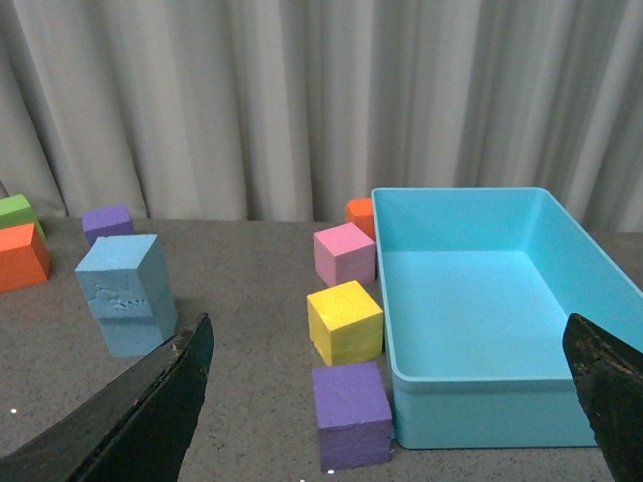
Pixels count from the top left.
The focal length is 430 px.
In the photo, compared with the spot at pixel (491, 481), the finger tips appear higher.
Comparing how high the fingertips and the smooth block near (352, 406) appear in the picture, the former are higher.
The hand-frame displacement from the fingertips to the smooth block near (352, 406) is 0 centimeters to the left, 22 centimeters down and 15 centimeters forward.
